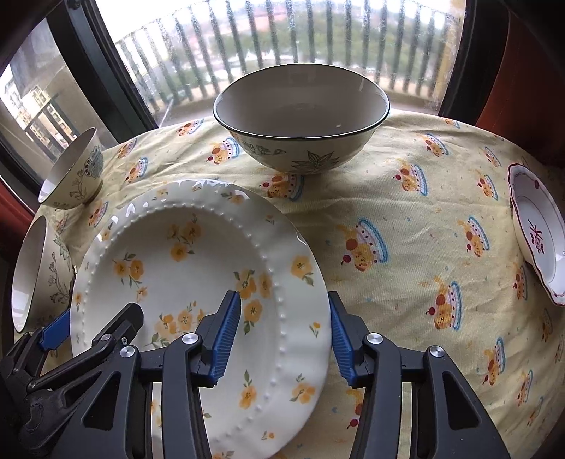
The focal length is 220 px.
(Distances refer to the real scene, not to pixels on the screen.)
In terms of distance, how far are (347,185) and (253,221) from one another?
89 millimetres

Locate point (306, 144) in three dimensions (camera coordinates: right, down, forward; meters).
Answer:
(0.013, -0.052, 0.107)

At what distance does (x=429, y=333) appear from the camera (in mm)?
115

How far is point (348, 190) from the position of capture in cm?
16.7

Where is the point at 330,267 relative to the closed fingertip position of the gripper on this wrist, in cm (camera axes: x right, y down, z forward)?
(3.2, -2.0, 1.5)

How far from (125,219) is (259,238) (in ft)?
0.384

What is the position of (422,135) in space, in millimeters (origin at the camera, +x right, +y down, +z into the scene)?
(163, -124, 190)

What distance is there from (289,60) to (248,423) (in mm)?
1961

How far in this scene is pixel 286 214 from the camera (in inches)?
6.47

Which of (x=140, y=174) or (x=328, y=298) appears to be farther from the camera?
(x=140, y=174)

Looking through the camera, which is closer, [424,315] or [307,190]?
[424,315]

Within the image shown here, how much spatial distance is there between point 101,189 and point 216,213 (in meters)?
0.232

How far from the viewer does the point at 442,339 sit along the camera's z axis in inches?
4.38

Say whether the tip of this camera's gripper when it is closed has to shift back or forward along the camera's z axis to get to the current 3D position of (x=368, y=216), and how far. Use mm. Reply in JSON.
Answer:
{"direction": "forward", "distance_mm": 27}

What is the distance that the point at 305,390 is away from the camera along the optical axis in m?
0.086

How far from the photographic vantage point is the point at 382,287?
134 mm

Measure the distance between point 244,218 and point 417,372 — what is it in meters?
0.121

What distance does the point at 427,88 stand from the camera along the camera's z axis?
4.145 feet

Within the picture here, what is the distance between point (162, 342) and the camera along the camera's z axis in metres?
0.129

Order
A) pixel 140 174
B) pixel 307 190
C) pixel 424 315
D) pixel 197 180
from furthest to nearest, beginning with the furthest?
1. pixel 140 174
2. pixel 307 190
3. pixel 197 180
4. pixel 424 315

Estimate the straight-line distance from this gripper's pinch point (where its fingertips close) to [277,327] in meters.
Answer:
0.027

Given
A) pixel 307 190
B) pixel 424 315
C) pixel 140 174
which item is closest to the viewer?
pixel 424 315

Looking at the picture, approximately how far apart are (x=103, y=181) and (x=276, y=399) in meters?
0.331

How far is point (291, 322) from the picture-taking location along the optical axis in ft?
0.334

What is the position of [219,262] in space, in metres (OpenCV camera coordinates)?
(-0.042, 0.013, 0.142)

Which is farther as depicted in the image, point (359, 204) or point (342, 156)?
point (359, 204)

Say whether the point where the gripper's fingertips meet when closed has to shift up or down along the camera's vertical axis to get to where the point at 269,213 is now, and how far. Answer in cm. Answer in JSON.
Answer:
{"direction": "up", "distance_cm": 5.4}
